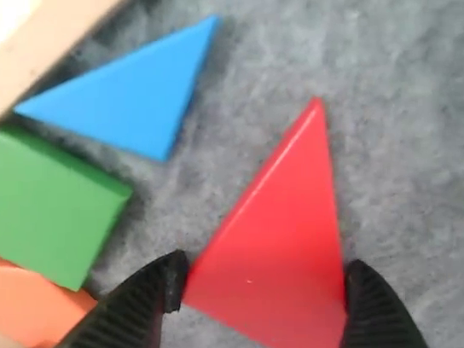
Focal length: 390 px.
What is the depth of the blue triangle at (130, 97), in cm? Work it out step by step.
True size ≈ 2.3 cm
Edges: (114, 61), (159, 159)
Size in the image = √((159 − 114)² + (159 − 61)²) = 108 px
Distance = focal length × true size / size in the image = 390 × 2.3 / 108 = 8.3 cm
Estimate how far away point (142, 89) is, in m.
0.09
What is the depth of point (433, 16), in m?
0.09
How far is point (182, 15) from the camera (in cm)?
8.8
